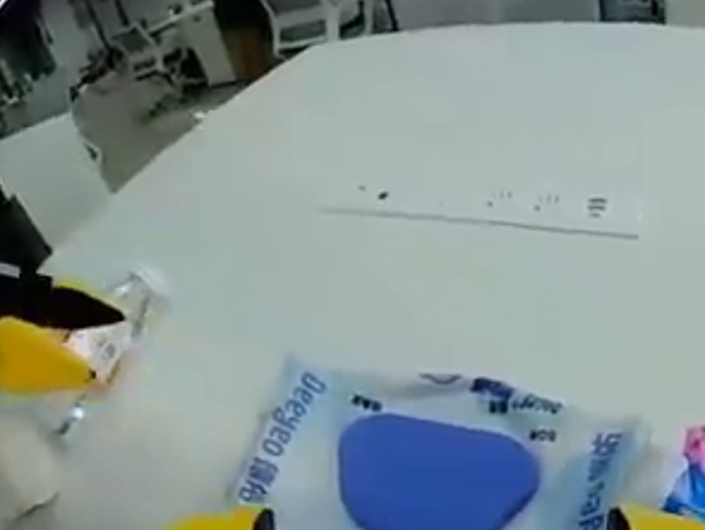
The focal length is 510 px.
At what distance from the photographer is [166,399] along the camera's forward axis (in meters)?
0.363

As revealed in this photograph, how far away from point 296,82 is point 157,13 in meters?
4.961

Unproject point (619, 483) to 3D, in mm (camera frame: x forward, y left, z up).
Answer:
(187, -116, -98)

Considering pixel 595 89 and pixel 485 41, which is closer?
pixel 595 89

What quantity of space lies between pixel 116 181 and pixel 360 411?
3.433 m

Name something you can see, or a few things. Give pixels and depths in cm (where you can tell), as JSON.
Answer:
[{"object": "crumpled white scrap", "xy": [8, 478]}, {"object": "long white power strip", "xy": [480, 207], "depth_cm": 41.9}]

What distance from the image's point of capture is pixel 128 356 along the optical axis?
0.414 meters

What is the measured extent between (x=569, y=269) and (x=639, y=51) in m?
0.492

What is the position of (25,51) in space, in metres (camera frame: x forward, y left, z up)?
(4.109, 3.488, 2.203)

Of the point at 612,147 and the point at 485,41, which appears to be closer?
the point at 612,147

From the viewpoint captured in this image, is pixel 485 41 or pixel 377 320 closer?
pixel 377 320

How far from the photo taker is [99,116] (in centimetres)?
444.2

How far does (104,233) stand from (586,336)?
622 millimetres

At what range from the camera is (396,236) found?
42.3 cm

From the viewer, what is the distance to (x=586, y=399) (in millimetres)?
253

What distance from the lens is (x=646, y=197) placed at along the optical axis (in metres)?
0.361

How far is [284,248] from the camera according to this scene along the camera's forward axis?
18.28 inches

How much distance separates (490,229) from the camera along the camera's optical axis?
39.3cm
